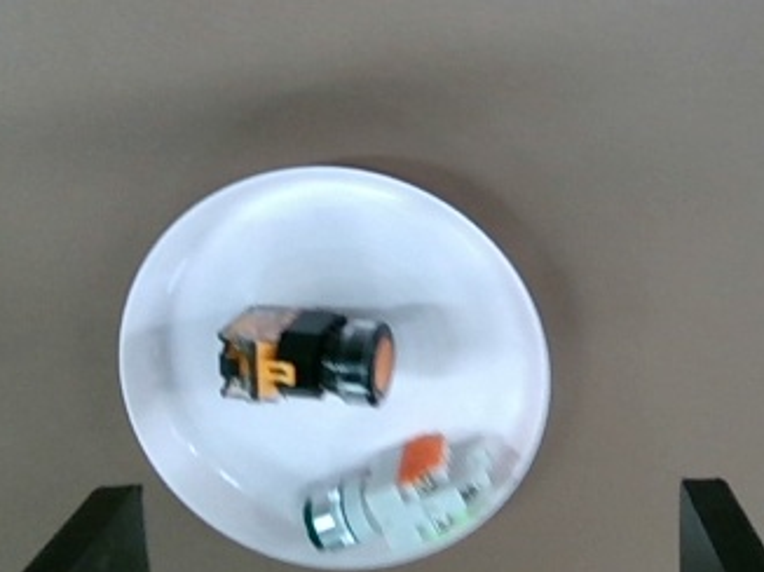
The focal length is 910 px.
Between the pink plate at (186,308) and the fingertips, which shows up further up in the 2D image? The pink plate at (186,308)
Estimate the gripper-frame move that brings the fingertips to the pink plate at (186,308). 11.2 cm left, 2.9 cm down, 23.4 cm forward
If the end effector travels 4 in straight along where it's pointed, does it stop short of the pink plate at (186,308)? Yes
